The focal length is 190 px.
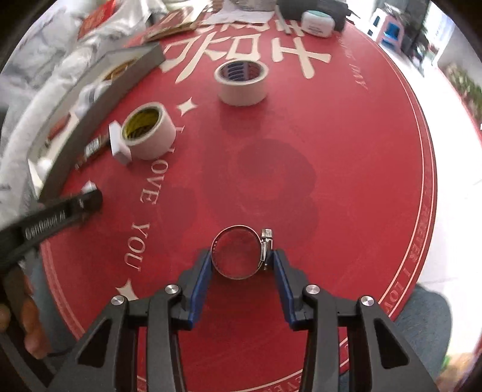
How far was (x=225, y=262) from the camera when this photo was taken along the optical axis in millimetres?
130

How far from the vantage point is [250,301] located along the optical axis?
0.398ft

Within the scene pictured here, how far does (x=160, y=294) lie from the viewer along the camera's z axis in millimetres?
68

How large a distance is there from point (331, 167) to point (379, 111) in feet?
0.418

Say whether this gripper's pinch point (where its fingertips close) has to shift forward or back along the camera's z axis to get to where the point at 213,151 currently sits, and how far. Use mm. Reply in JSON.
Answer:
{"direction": "forward", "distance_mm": 26}

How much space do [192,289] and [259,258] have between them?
0.213 ft

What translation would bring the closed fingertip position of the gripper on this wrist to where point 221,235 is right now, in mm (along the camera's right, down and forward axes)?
(-17, -15, 5)

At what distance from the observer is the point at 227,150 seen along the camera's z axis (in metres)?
0.155

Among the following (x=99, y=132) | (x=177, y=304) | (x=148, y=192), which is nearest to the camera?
(x=177, y=304)

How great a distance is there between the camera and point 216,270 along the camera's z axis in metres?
0.129

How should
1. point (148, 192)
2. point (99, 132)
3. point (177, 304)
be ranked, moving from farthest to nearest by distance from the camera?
point (99, 132), point (148, 192), point (177, 304)

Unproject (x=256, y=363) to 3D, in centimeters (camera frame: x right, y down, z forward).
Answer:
(1.1, 12.3, 10.6)

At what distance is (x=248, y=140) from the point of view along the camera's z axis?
156 mm

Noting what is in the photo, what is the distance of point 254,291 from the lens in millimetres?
123

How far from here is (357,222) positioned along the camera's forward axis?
13.1cm

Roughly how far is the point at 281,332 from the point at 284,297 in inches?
2.51

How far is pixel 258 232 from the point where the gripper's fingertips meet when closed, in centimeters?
2.1

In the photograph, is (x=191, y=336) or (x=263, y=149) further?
(x=263, y=149)

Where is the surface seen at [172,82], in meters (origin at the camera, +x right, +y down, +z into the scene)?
(-0.093, -0.162, 0.192)

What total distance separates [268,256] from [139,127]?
0.172 m

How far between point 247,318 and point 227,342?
1.00 inches

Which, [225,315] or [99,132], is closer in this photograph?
[225,315]

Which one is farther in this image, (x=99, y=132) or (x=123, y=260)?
(x=99, y=132)

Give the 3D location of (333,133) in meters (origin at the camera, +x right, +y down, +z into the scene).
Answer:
(0.088, -0.071, 0.155)

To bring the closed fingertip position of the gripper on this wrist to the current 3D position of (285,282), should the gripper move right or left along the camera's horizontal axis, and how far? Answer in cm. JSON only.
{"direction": "right", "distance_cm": 1.9}

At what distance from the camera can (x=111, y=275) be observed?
0.429 feet

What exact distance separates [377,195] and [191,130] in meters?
0.185
